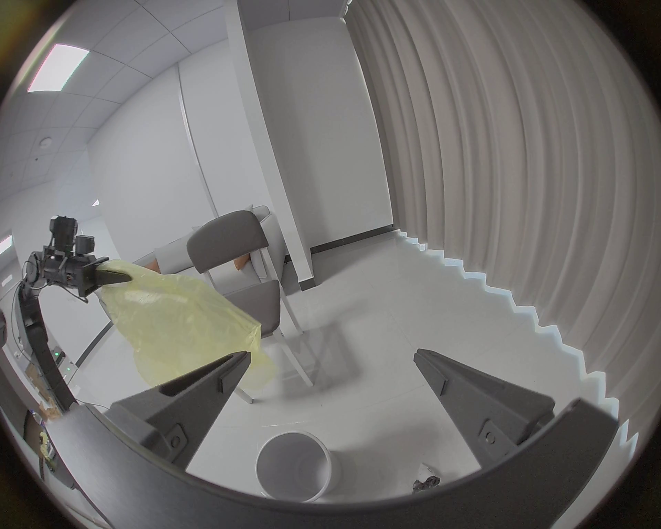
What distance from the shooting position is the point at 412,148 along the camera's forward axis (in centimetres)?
126.7

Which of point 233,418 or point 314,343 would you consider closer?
point 233,418

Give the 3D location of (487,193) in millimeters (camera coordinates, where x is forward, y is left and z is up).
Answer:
(799, -930, 428)

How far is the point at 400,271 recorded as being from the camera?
55.55 inches

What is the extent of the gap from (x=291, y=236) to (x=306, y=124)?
4.274 feet

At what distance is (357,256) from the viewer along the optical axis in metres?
1.845

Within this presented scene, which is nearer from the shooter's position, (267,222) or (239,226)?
(239,226)

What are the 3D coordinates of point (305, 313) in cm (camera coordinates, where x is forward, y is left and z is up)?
(125.2, 17.4, -34.7)

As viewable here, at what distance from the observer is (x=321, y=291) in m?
1.458

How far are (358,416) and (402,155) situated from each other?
6.394ft

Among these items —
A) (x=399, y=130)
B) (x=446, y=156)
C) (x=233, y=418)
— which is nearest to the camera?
(x=233, y=418)

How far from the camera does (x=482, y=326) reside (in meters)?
0.740

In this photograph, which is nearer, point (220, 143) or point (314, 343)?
point (314, 343)

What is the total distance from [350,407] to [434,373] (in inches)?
30.43

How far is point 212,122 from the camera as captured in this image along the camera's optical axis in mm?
1404

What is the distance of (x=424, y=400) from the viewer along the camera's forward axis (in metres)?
0.559

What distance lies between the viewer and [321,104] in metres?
1.519

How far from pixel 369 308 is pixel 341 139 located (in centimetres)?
175.6

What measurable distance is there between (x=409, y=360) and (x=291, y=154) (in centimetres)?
205.1

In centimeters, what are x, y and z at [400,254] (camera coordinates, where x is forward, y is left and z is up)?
(166.9, -68.5, 10.8)

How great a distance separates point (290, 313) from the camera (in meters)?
0.988

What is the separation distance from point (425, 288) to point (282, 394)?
1.091 m

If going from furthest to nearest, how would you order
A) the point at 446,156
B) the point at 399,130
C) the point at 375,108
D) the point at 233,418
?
the point at 375,108, the point at 399,130, the point at 446,156, the point at 233,418
